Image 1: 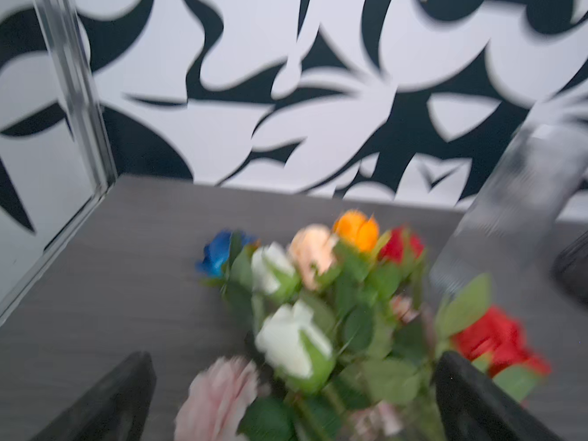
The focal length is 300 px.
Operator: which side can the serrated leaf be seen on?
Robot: right
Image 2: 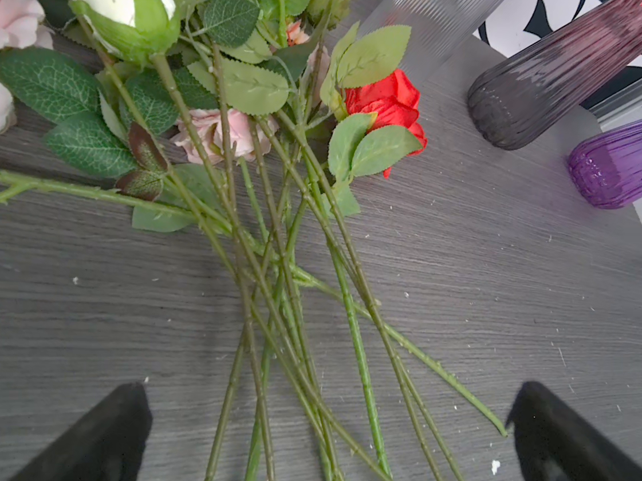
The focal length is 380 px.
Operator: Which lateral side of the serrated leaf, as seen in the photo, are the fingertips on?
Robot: right
